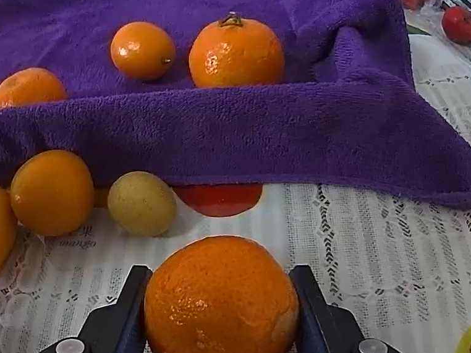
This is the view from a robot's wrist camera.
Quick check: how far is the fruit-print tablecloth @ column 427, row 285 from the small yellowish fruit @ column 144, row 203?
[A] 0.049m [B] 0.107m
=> [B]
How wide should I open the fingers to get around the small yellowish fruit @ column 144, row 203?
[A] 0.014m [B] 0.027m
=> [B]
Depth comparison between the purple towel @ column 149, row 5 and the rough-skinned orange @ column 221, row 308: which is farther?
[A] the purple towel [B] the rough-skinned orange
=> [A]
